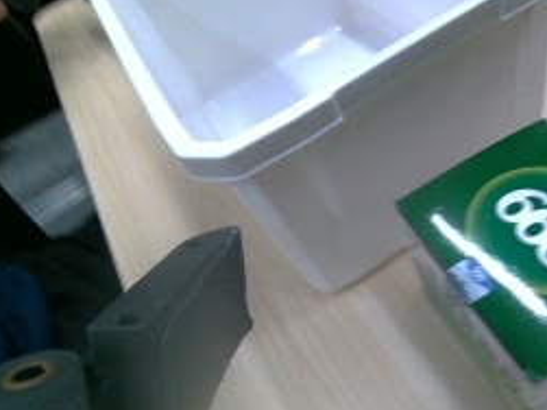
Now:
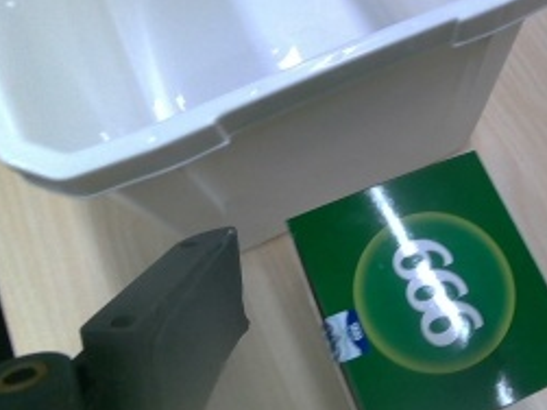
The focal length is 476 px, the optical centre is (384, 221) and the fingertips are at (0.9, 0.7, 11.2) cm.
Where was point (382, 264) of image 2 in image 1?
[488, 215]
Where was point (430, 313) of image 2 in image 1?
[544, 244]
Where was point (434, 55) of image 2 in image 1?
[489, 34]
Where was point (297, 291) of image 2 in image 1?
[411, 308]
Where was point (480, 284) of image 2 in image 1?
out of view
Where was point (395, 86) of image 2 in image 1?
[463, 70]
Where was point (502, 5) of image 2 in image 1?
out of view
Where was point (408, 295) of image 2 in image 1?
[519, 234]
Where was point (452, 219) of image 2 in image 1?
[541, 169]
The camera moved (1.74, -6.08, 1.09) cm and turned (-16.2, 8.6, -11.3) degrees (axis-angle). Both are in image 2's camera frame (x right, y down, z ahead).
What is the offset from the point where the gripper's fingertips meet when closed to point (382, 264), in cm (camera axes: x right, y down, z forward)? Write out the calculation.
In image 1: (488, 215)
Lens distortion: small
With the camera's turn undone = (488, 215) rotated by (16.2, -8.6, 11.3) degrees = (430, 93)
Shift in y = 93 - 264 = -171 px
Pixels from centre = 93 - 221 = -128 px
Depth = (focal length * move down - pixels from centre * move ahead) / shift = (476 * (-6.08) - (-128) * 1.09) / (-171) = (-2894.08 - (-139.52)) / (-171) = -2754.56 / (-171) = 16.1 cm
Right of the camera = (x - centre x) * depth / focal length = (382 - 384) * 16.1 / 476 = -0.1 cm
Down from the camera = (y - centre y) * depth / focal length = (264 - 221) * 16.1 / 476 = 1.5 cm
From the fingertips = (right, down, depth) - fingertips = (-0.1, 1.5, 16.1) - (0.9, 0.7, 11.2) = (-1.0, 0.8, 4.9) cm
If I closed now, would that point be between the fingertips? no
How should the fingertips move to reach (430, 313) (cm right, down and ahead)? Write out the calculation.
In image 1: (544, 244)
Lens distortion: small
With the camera's turn undone = (544, 244) rotated by (16.2, -8.6, 11.3) degrees = (476, 134)
Shift in y = 134 - 313 = -179 px
Pixels from centre = 134 - 221 = -87 px
Depth = (focal length * move down - pixels from centre * move ahead) / shift = (476 * (-6.08) - (-87) * 1.09) / (-179) = (-2894.08 - (-94.83)) / (-179) = -2799.25 / (-179) = 15.6 cm
Right of the camera = (x - centre x) * depth / focal length = (430 - 384) * 15.6 / 476 = 1.5 cm
Down from the camera = (y - centre y) * depth / focal length = (313 - 221) * 15.6 / 476 = 3.0 cm
From the fingertips = (right, down, depth) - fingertips = (1.5, 3.0, 15.6) - (0.9, 0.7, 11.2) = (0.6, 2.3, 4.4) cm
If I closed now, would that point be between the fingertips? no
